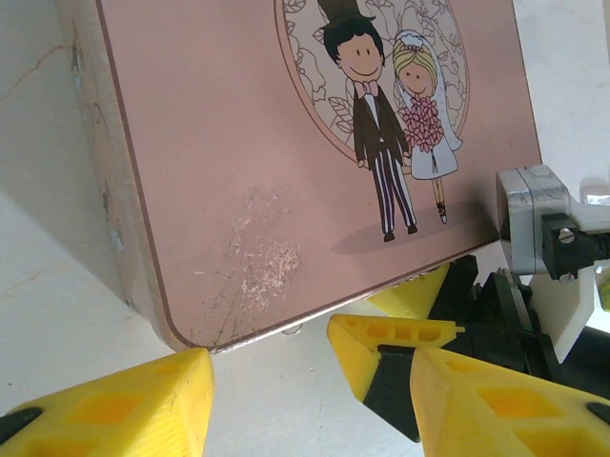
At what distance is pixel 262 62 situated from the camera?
0.424ft

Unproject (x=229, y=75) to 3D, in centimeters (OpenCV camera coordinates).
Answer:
(-2.5, -5.0, 12.2)

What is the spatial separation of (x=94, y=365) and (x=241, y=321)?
0.312ft

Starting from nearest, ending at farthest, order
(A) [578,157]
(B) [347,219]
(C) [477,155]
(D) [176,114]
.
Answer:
1. (D) [176,114]
2. (B) [347,219]
3. (C) [477,155]
4. (A) [578,157]

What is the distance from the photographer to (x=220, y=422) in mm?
197

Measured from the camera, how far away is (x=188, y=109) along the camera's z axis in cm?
11.4

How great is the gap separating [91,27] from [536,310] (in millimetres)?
212

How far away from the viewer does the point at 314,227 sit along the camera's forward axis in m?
0.137

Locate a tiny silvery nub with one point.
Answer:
(294, 331)

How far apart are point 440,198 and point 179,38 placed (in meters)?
0.129

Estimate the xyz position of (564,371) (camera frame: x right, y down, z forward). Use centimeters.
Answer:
(11.4, 6.3, 16.3)

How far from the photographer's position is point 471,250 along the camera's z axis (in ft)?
0.611

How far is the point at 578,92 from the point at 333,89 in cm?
49.8

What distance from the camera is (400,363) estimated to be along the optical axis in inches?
6.38

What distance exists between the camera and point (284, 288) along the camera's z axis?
12.9 centimetres

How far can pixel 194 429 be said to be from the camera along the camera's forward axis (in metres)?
0.081

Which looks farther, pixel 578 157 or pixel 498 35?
pixel 578 157

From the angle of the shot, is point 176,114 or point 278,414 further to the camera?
point 278,414
